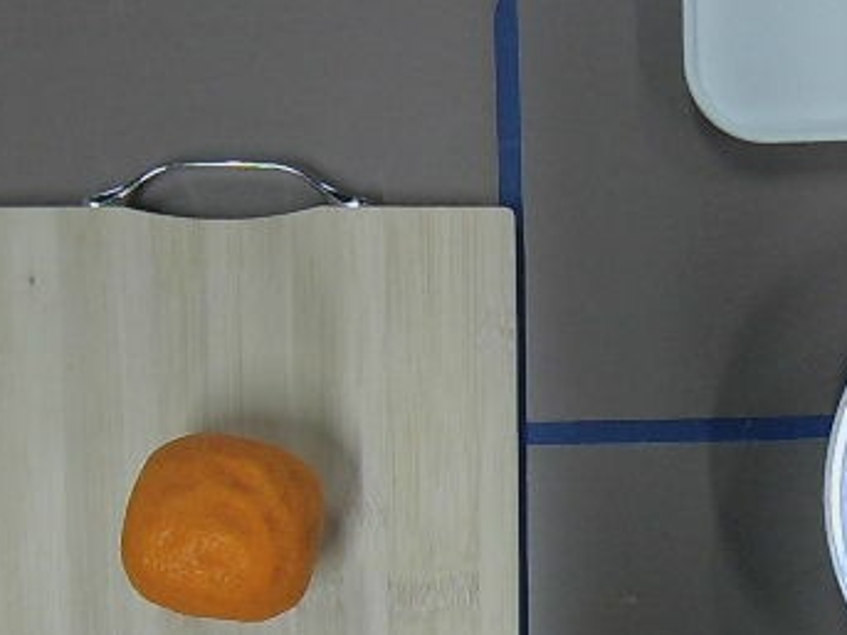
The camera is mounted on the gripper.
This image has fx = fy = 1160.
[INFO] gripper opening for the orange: 74 mm
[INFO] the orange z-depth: 426 mm
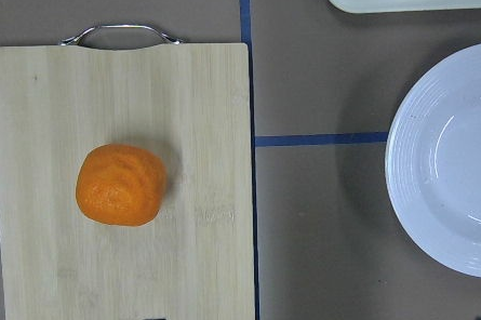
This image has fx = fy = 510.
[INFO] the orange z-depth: 424 mm
